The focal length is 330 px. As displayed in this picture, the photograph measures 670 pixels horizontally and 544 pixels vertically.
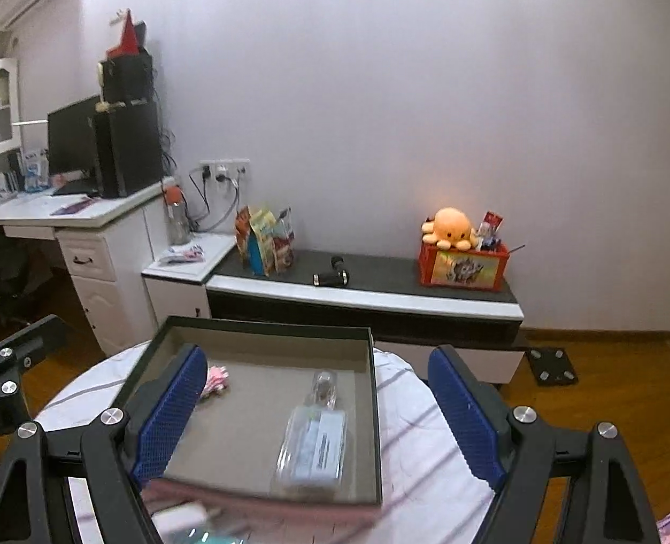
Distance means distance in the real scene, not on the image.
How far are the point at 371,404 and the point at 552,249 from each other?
1.357 m

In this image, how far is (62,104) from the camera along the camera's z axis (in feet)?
3.997

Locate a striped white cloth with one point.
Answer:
(428, 526)

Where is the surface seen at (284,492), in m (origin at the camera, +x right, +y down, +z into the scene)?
(-0.045, 0.211, 0.262)

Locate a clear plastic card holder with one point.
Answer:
(313, 446)

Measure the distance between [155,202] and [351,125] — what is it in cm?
85.1

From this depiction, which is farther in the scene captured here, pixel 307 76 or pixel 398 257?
pixel 398 257

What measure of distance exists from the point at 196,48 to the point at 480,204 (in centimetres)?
134.7

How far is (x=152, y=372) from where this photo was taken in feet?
1.156

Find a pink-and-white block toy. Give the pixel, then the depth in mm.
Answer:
(217, 379), 364 mm

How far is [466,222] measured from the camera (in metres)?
1.091

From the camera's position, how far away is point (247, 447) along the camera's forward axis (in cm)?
30.5

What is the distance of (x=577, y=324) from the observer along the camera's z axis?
4.624 ft

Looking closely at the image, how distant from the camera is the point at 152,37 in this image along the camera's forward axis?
1029mm

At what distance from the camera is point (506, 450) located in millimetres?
66

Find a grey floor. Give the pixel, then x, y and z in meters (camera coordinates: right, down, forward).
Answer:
(235, 442), at (-0.104, 0.184, 0.309)

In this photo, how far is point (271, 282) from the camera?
3.889 feet

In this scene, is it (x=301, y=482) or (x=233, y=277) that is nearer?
(x=301, y=482)

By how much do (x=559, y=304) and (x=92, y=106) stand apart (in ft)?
7.966

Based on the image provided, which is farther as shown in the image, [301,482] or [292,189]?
[292,189]

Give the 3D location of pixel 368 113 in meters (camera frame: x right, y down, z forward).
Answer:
(0.132, -0.592, 1.128)
